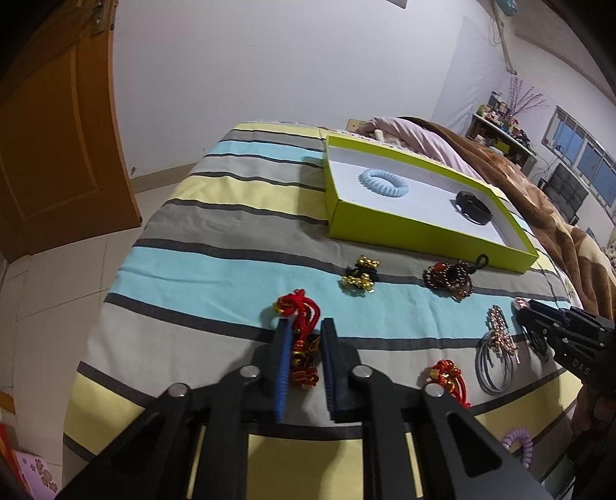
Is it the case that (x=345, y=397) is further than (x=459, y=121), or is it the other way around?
(x=459, y=121)

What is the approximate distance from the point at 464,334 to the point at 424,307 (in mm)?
41

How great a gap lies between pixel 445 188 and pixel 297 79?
1.057m

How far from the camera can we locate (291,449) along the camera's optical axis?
0.085 meters

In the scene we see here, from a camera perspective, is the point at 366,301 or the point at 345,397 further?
the point at 366,301

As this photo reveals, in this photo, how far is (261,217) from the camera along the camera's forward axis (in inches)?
7.10

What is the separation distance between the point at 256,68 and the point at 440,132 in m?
0.850

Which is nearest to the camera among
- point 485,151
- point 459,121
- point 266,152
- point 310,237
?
point 310,237

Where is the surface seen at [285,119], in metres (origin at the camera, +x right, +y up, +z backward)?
(-0.098, 0.761, -1.078)

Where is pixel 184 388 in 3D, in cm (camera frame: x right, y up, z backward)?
(-4.0, -4.2, -6.4)

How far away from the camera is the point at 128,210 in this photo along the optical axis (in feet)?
2.399

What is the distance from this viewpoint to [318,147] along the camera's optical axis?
300mm

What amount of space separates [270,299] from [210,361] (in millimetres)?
50

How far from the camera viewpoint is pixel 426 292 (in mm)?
161

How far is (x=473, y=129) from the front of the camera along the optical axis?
1600 mm

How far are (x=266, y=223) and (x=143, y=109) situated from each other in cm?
111.0

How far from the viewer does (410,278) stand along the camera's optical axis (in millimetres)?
167

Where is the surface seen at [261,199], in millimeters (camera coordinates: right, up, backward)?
(-36, 56, -196)

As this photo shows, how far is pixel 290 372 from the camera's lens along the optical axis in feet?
0.349

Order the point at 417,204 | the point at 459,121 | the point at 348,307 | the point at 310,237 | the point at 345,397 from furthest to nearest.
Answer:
the point at 459,121, the point at 417,204, the point at 310,237, the point at 348,307, the point at 345,397

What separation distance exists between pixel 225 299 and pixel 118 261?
86.6 cm

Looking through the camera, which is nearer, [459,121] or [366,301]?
[366,301]

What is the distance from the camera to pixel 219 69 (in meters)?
0.738
